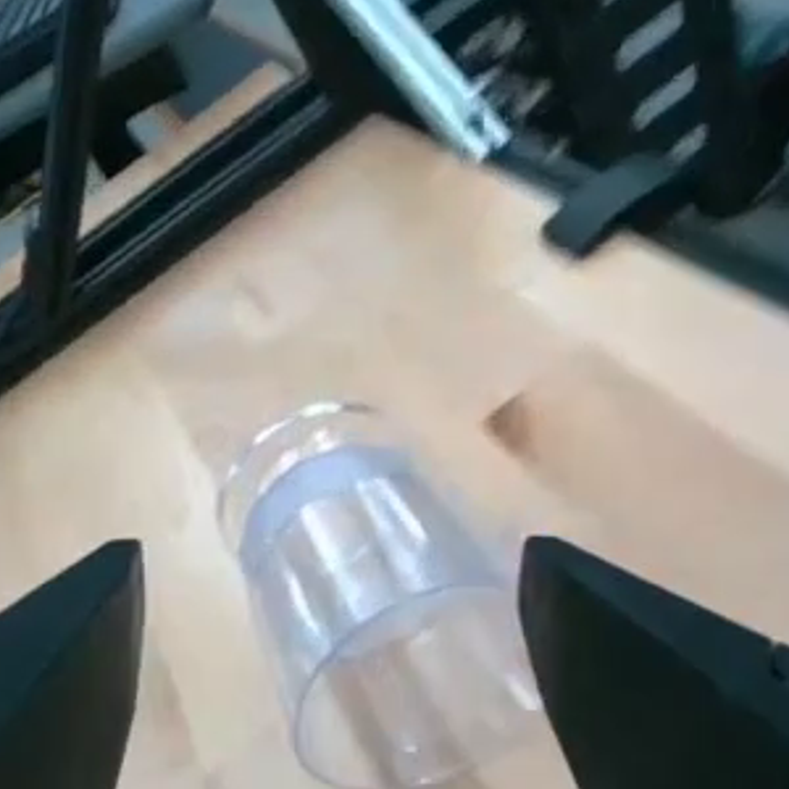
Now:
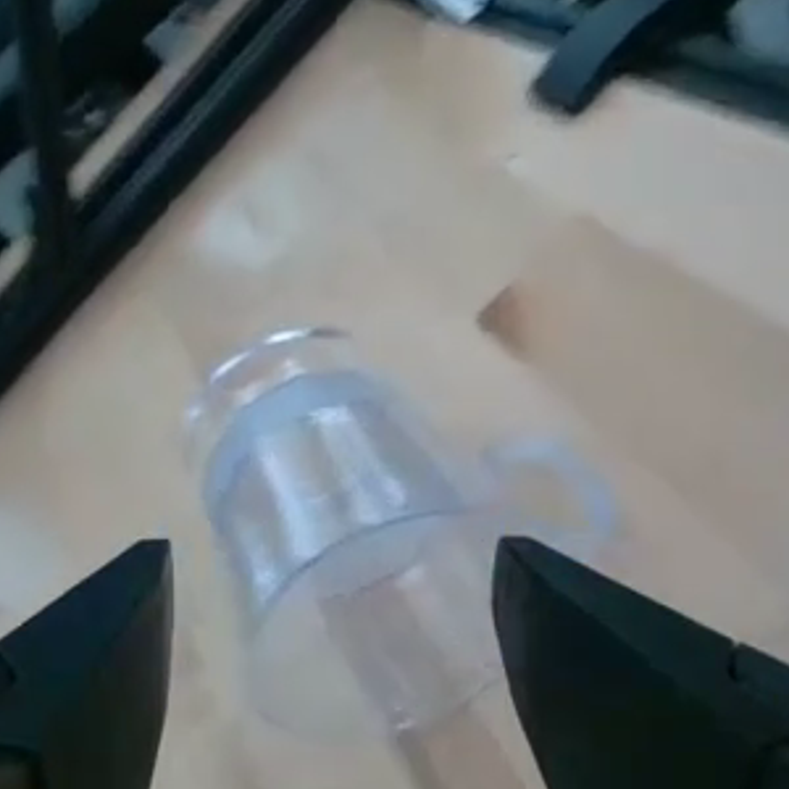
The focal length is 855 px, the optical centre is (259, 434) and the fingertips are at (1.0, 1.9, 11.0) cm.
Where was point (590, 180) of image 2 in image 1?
[598, 316]
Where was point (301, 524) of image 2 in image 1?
[350, 586]
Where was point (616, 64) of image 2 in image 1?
[621, 223]
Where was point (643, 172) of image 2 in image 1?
[645, 318]
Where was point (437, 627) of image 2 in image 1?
[439, 690]
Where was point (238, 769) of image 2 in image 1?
out of view
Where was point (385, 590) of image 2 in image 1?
[398, 652]
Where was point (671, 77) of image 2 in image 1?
[673, 244]
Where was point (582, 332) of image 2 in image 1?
[587, 447]
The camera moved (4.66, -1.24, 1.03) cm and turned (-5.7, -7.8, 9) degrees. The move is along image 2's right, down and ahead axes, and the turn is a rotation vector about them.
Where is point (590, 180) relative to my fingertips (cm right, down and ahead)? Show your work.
In image 1: (598, 316)
Lens distortion: small
Corrected for the turn = (598, 316) rotated by (5.7, 7.8, -9) degrees = (718, 151)
Parallax in x = 718 - 590 = 128 px
Pixels from centre = 718 - 259 = 459 px
Depth = (focal length * move right - pixels from centre * move ahead) / parallax = (855 * 4.66 - 459 * 1.03) / 128 = (3984.3 - 472.77) / 128 = 3511.53 / 128 = 27.4 cm
Right of the camera = (x - centre x) * depth / focal length = (590 - 259) * 27.4 / 855 = 10.6 cm
Down from the camera = (y - centre y) * depth / focal length = (180 - 434) * 27.4 / 855 = -8.1 cm
From the fingertips = (right, down, depth) - fingertips = (10.6, -8.1, 27.4) - (1.0, 1.9, 11.0) = (9.6, -10.0, 16.4) cm
Would the fingertips close on that exact spot? no
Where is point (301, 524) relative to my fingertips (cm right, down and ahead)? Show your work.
In image 1: (350, 586)
Lens distortion: small
Corrected for the turn = (350, 586) rotated by (5.7, 7.8, -9) degrees = (485, 477)
Parallax in x = 485 - 301 = 184 px
Pixels from centre = 485 - 259 = 226 px
Depth = (focal length * move right - pixels from centre * move ahead) / parallax = (855 * 4.66 - 226 * 1.03) / 184 = (3984.3 - 232.78) / 184 = 3751.52 / 184 = 20.4 cm
Right of the camera = (x - centre x) * depth / focal length = (301 - 259) * 20.4 / 855 = 1.0 cm
Down from the camera = (y - centre y) * depth / focal length = (524 - 434) * 20.4 / 855 = 2.1 cm
From the fingertips = (right, down, depth) - fingertips = (1.0, 2.1, 20.4) - (1.0, 1.9, 11.0) = (0.0, 0.2, 9.4) cm
Would the fingertips close on that exact spot? no
